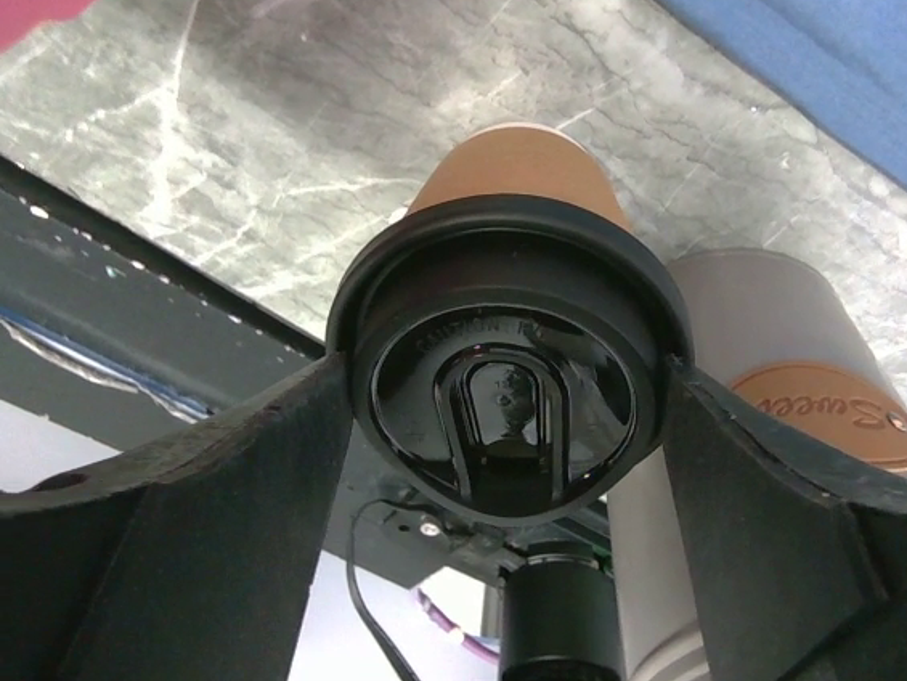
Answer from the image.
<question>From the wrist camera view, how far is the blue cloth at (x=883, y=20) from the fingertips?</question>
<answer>Roughly 15 centimeters.</answer>
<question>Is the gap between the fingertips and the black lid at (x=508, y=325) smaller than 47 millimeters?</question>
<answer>yes</answer>
